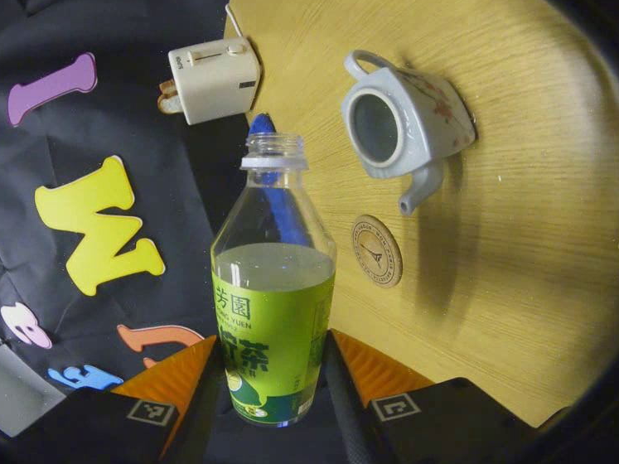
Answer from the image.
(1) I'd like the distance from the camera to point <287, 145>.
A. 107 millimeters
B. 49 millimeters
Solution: A
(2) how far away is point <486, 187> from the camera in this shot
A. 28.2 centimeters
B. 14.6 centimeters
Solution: B
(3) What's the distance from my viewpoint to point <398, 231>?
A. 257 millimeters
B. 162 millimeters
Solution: A
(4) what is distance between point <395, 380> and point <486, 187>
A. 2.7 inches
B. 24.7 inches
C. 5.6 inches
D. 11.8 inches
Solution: C
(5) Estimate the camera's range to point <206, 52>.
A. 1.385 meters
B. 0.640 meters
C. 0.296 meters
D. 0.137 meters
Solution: C
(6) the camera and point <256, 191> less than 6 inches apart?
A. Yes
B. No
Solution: A
